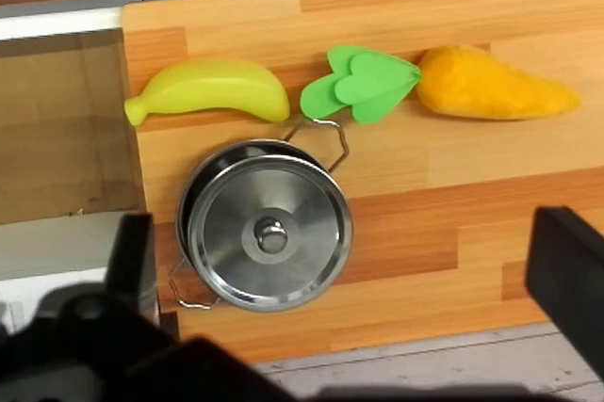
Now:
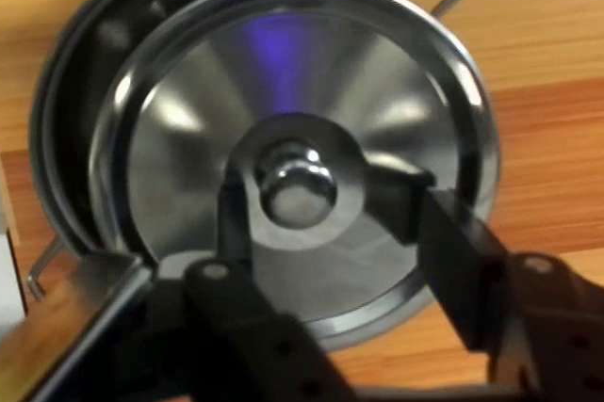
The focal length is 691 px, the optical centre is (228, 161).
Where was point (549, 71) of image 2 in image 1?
[394, 187]
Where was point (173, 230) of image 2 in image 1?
[230, 254]
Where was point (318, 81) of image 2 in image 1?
[286, 194]
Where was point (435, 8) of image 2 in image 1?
[339, 162]
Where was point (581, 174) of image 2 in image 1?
[417, 234]
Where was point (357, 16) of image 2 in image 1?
[300, 169]
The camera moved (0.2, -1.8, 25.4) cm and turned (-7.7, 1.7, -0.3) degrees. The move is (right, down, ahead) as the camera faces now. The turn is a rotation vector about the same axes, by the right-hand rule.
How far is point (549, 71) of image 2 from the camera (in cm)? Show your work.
Match in image 1: (394, 187)
Lens distortion: small
Corrected for the turn = (394, 187) rotated by (7.7, -1.7, 0.3) degrees = (373, 95)
Disparity in x = 373 - 549 = -176 px
Pixels from centre = 373 - 228 = 145 px
Depth = (focal length · move right - pixels from centre · move ahead) / disparity = (691 · 0.2 - 145 · 25.4) / (-176) = (138.2 - 3683) / (-176) = -3544.8 / (-176) = 20.1 cm
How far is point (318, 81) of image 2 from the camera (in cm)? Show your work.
Match in image 1: (286, 194)
Lens distortion: small
Corrected for the turn = (286, 194) rotated by (7.7, -1.7, 0.3) degrees = (266, 101)
Disparity in x = 266 - 318 = -52 px
Pixels from centre = 266 - 228 = 38 px
Depth = (focal length · move right - pixels from centre · move ahead) / disparity = (691 · 0.2 - 38 · 25.4) / (-52) = (138.2 - 965.2) / (-52) = -827 / (-52) = 15.9 cm
